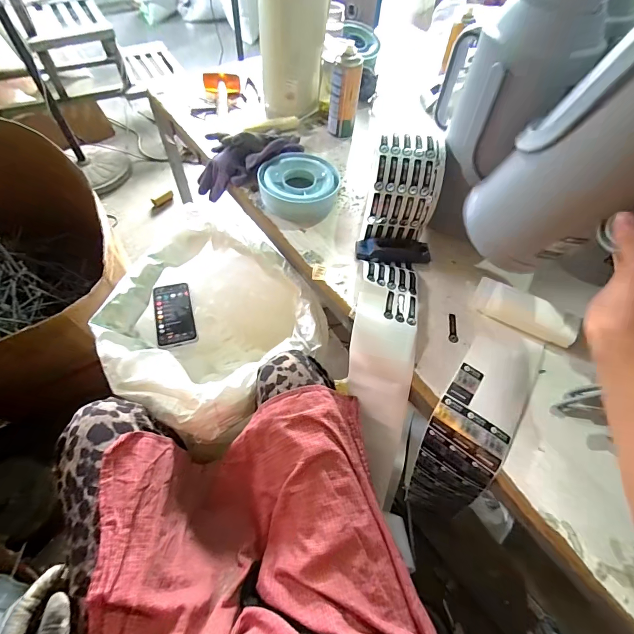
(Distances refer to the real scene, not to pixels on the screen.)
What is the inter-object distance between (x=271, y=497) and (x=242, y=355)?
0.28 meters

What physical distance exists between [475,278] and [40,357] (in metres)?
0.86

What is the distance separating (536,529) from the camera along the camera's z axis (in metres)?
0.41

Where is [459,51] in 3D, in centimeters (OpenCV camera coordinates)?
(22.1, -41.2, 52.8)

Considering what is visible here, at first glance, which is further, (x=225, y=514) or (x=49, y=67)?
(x=49, y=67)

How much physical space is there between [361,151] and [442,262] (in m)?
0.36

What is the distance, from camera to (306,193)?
0.66 metres

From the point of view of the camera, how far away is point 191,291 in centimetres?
72.9

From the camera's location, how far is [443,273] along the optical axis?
0.60 metres

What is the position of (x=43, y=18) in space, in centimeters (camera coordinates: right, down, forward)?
(-120.2, -131.5, 149.5)

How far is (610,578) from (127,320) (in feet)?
2.42

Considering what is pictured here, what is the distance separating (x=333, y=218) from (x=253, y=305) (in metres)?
0.25

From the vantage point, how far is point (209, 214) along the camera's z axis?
148.3 centimetres

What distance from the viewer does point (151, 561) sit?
404mm

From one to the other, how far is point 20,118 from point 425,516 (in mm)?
1959

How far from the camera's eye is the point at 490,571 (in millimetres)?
753

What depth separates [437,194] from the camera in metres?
0.56

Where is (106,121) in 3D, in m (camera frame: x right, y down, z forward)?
(-1.103, -1.021, 1.779)

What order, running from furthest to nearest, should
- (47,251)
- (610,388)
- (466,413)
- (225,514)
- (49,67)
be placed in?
(49,67) → (47,251) → (225,514) → (466,413) → (610,388)

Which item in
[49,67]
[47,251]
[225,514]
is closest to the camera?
[225,514]

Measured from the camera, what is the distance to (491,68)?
17.33 inches

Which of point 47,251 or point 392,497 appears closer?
point 392,497
